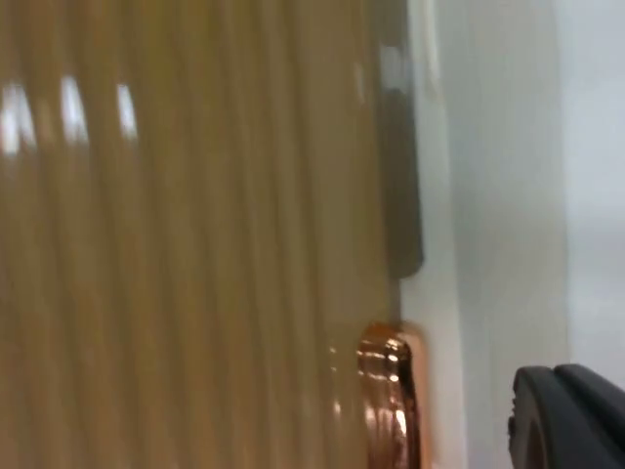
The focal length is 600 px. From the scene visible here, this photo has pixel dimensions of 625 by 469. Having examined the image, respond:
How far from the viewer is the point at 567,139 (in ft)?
0.777

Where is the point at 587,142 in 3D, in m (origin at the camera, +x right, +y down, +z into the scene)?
(0.104, -0.040, 0.232)

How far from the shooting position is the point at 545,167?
0.229 meters

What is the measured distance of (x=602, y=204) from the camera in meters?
0.232

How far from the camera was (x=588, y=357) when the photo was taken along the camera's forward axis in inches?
9.41

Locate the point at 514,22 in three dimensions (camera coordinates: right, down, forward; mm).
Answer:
(68, -77, 209)

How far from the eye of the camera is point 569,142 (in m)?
0.237

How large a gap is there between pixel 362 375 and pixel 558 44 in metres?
0.166

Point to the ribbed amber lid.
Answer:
(195, 243)

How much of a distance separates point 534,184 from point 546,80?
0.135 ft

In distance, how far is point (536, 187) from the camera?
225 millimetres

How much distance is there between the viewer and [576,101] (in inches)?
9.18

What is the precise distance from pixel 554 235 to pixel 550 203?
0.013 meters

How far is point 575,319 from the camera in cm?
24.0

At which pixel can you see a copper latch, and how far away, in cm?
(391, 391), 14.0 cm

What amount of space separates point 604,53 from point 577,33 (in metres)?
0.013
